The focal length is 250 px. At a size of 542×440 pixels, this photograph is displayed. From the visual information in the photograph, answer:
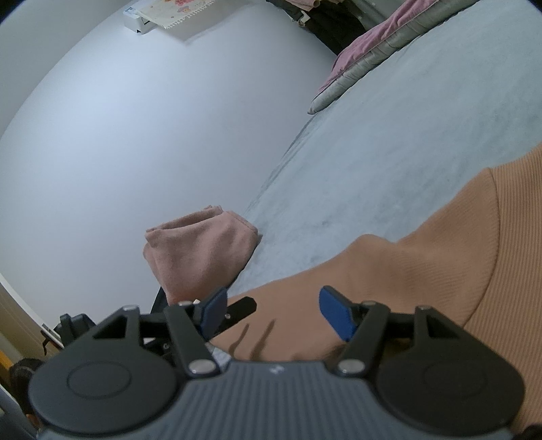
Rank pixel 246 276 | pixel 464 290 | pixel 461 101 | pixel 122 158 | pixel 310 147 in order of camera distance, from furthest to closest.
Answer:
1. pixel 122 158
2. pixel 310 147
3. pixel 246 276
4. pixel 461 101
5. pixel 464 290

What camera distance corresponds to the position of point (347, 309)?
0.095 meters

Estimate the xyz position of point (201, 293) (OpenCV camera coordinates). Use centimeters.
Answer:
(-15.9, 13.5, 50.5)

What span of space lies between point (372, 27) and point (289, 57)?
2.668ft

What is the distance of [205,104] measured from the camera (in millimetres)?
1527

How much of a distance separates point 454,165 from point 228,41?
6.937ft

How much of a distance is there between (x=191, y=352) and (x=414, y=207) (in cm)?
19.9

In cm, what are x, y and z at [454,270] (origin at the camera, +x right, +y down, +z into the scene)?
(9.8, 2.2, 11.0)

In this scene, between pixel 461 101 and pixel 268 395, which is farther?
pixel 461 101

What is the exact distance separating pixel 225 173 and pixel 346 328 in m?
1.564

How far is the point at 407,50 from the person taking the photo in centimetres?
49.7

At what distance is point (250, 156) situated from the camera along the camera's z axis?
5.300ft

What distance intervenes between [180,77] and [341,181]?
1.715m

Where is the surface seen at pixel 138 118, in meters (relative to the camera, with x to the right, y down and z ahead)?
(-0.931, -0.758, 1.383)

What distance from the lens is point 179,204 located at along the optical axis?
146.4 centimetres

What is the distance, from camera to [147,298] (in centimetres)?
137.0

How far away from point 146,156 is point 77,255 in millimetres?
791

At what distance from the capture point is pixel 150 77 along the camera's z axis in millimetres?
1404

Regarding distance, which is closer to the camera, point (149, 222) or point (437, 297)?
point (437, 297)

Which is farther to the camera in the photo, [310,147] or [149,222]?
[149,222]

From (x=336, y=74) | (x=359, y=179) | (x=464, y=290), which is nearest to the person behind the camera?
(x=464, y=290)

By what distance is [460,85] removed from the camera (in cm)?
21.0

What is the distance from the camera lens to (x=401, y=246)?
16.4 cm
